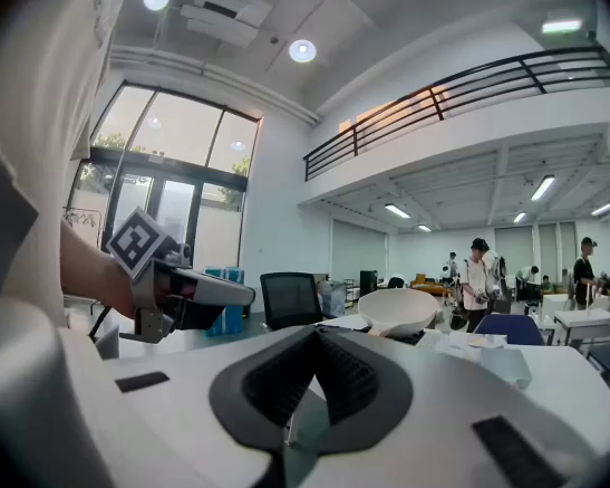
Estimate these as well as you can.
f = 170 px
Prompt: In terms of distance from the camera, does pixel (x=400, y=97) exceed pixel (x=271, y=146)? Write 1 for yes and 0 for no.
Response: 0

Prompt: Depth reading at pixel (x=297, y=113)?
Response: 3.90 m

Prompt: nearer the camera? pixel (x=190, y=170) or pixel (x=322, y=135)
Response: pixel (x=190, y=170)

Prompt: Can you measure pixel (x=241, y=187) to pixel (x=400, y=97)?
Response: 3.66 m

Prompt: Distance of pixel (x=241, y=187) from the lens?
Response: 3.56 m

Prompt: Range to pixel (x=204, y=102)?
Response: 3.00 m

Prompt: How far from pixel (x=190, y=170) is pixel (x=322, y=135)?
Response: 3.22 m

